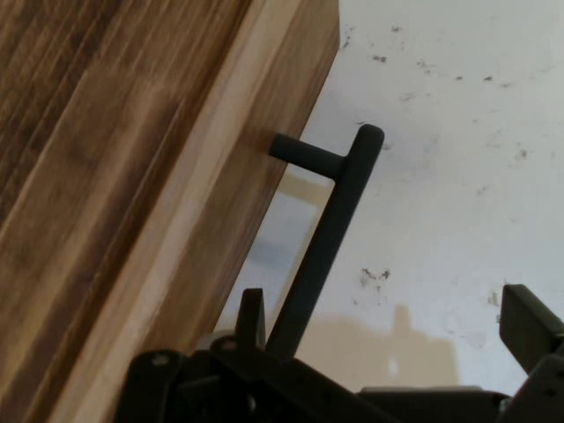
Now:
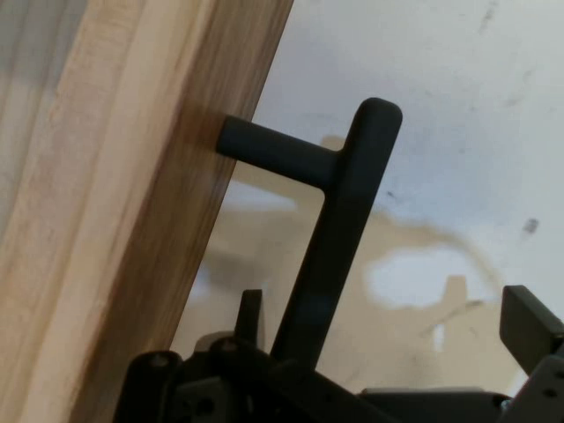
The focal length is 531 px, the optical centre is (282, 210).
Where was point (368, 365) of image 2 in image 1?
out of view
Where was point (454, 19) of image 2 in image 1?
out of view
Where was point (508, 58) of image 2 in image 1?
out of view
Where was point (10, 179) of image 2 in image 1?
[376, 281]
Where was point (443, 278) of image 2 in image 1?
out of view
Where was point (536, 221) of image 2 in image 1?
out of view
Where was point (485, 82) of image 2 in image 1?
out of view
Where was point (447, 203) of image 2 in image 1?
out of view
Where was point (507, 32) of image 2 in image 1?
out of view
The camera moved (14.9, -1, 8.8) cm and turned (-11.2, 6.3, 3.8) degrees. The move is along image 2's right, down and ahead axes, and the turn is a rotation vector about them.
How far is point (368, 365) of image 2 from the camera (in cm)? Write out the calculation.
Match in image 1: out of view, so can't triangulate
Estimated depth ≈ 23.7 cm
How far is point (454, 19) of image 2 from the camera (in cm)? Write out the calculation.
Match in image 1: out of view, so can't triangulate
Estimated depth ≈ 24.2 cm
